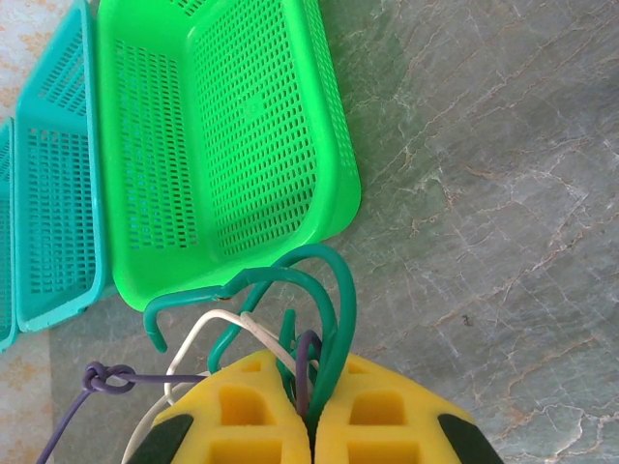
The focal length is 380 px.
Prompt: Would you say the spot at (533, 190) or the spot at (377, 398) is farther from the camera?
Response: The spot at (533, 190)

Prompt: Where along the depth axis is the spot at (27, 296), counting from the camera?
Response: 19.6 inches

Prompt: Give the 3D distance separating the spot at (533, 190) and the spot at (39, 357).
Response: 33.5 inches

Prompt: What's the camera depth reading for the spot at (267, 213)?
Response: 14.3 inches

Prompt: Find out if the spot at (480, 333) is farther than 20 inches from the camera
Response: No

